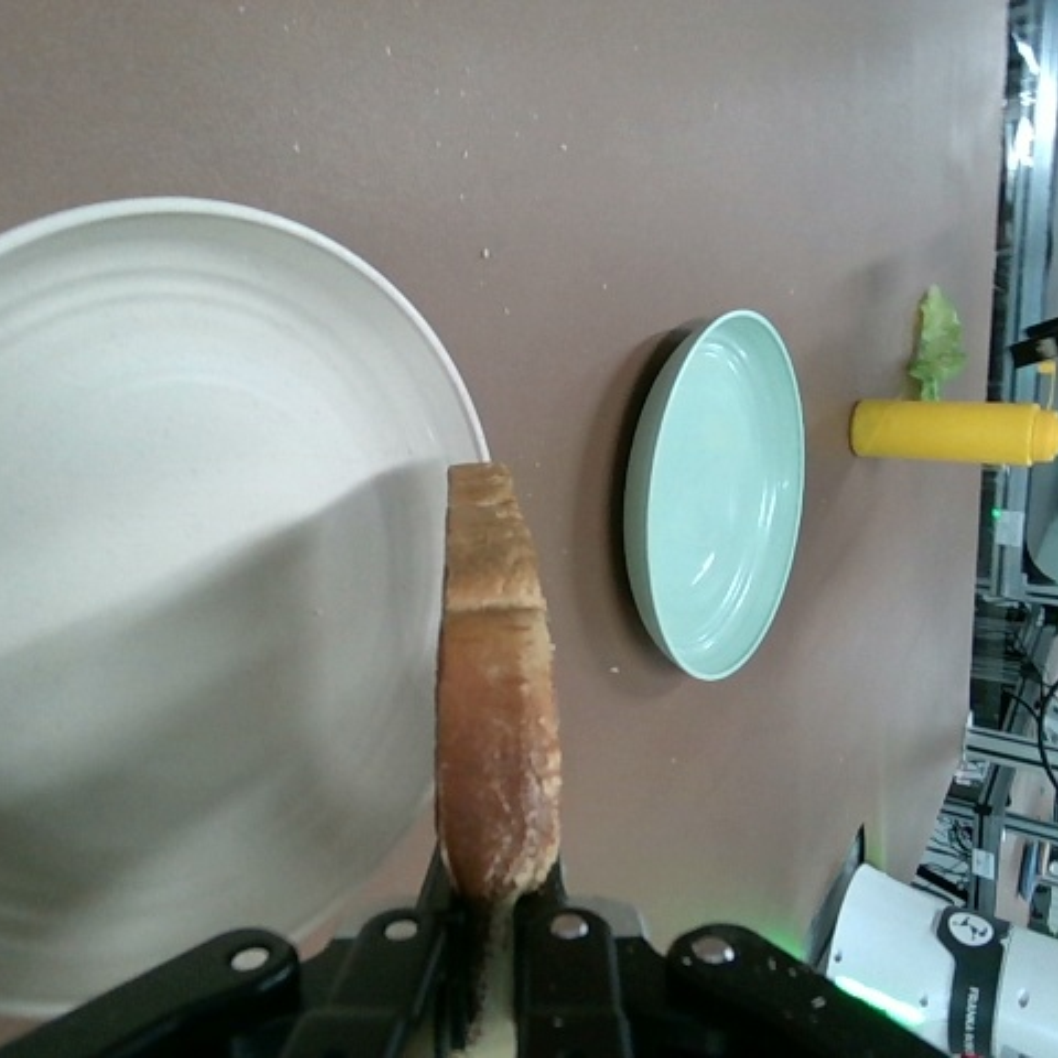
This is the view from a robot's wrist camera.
the depth move for the slice to reach the plate at (109, 554), relative to the camera, is farther
Horizontal move in the image needed to bring the plate at (109, 554) to the slice: right.
